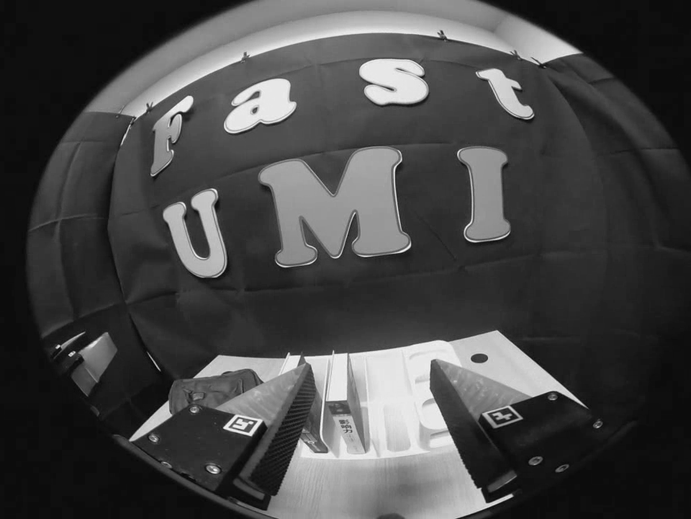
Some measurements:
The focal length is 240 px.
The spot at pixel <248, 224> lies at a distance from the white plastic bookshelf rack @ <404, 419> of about 663mm.
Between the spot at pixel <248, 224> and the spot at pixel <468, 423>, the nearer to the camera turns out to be the spot at pixel <468, 423>.
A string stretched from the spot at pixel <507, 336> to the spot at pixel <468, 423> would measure 844mm.
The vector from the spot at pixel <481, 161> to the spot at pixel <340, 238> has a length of 443mm.
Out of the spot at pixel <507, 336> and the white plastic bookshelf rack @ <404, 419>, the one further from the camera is the spot at pixel <507, 336>.
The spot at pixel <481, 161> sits 483mm from the camera.
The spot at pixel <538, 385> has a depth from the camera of 334mm.
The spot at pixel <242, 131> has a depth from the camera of 493mm.
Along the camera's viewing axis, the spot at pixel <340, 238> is 574mm out.
